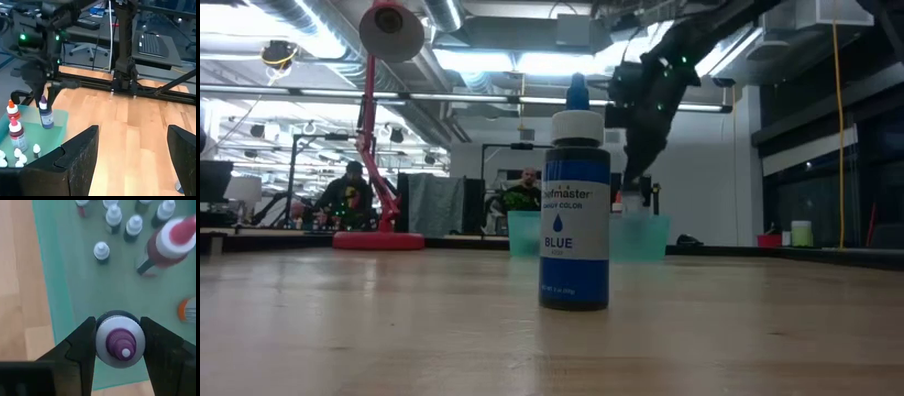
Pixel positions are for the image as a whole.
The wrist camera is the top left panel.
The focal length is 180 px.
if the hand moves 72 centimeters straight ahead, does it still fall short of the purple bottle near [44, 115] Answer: nope
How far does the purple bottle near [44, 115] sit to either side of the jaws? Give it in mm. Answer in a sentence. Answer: In the left-right direction, the purple bottle near [44, 115] is displaced from the claw by 215 millimeters to the left.
